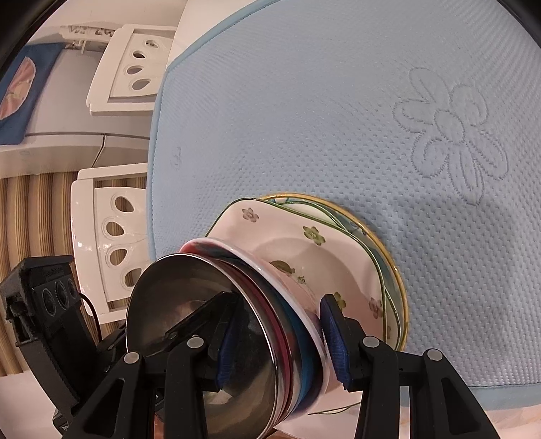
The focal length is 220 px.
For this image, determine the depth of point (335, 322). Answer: 0.086 m
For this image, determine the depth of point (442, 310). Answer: 0.117 m
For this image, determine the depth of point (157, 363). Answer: 0.064 m
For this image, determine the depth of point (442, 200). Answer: 0.120 m
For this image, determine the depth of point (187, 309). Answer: 0.137 m
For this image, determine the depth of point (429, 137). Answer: 0.122 m
